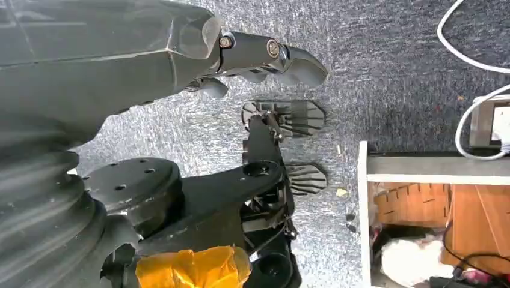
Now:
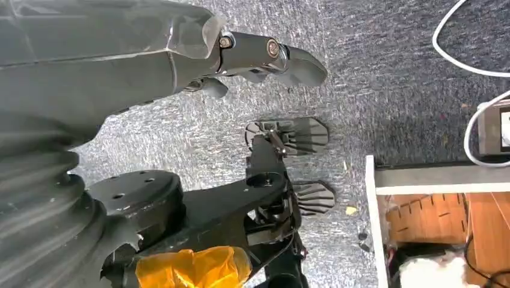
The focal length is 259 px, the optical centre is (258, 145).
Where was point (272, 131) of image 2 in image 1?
[269, 113]
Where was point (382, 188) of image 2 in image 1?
[373, 175]
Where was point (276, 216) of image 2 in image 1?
[271, 205]
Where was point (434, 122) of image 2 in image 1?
[429, 112]
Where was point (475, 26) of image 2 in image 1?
[482, 17]
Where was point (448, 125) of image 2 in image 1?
[442, 116]
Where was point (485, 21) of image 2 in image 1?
[492, 13]
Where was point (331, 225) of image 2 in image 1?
[321, 205]
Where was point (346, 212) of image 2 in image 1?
[337, 194]
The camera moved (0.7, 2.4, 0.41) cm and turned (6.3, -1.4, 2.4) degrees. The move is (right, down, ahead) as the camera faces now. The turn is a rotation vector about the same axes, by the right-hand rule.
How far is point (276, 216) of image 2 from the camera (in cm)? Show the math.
In image 1: (271, 205)
Lens distortion: small
With the camera's turn undone = (271, 205) rotated by (-6.3, 1.4, -2.4) degrees = (281, 235)
Disparity in y = 235 - 216 = 19 px
Pixels from centre = 235 - 145 = 90 px
Depth = (focal length * move down - pixels from centre * move ahead) / disparity = (259 * 2.4 - 90 * 0.41) / 19 = (621.6 - 36.9) / 19 = 584.7 / 19 = 30.8 cm
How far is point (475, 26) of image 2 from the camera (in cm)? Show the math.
In image 1: (482, 17)
Lens distortion: small
With the camera's turn undone = (482, 17) rotated by (-6.3, 1.4, -2.4) degrees = (477, 40)
Disparity in y = 40 - 26 = 14 px
Pixels from centre = 40 - 145 = -105 px
Depth = (focal length * move down - pixels from centre * move ahead) / disparity = (259 * 2.4 - (-105) * 0.41) / 14 = (621.6 - (-43.05)) / 14 = 664.65 / 14 = 47.5 cm
